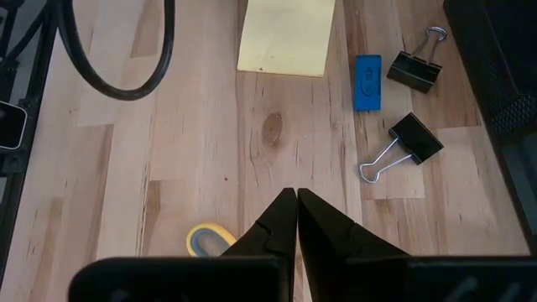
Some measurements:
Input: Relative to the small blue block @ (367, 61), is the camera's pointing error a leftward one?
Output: Yes.
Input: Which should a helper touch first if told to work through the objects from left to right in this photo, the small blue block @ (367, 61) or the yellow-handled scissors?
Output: The yellow-handled scissors.
